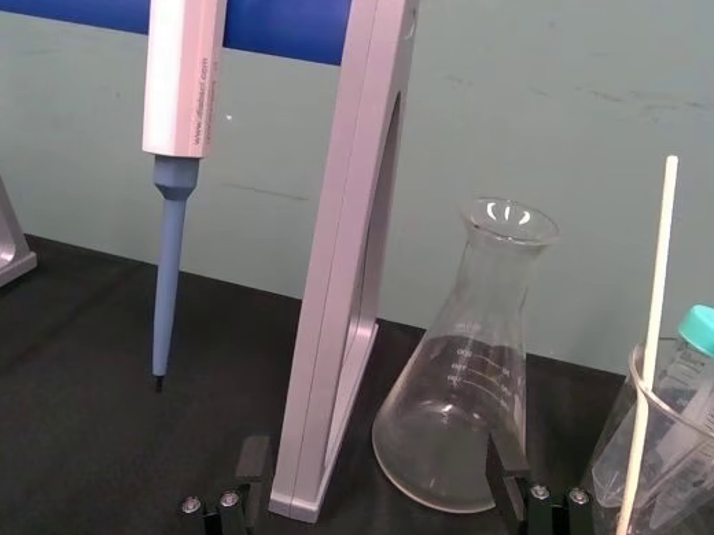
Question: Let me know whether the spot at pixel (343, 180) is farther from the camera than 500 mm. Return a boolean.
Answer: false

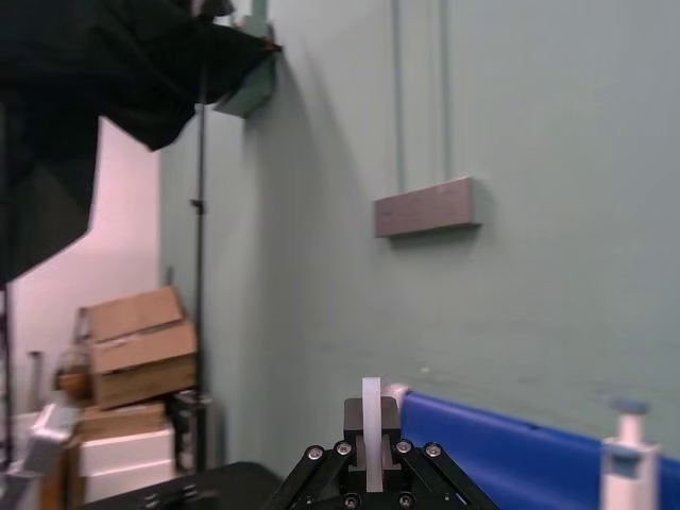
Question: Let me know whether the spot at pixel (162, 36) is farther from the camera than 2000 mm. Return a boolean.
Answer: false

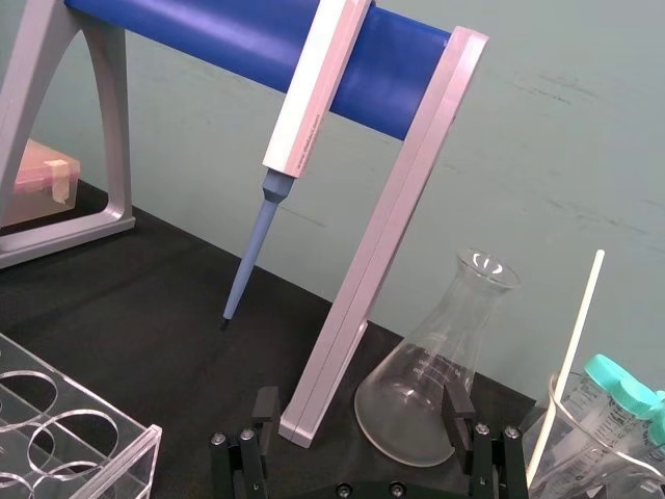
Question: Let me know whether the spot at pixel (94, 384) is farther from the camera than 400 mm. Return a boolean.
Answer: false

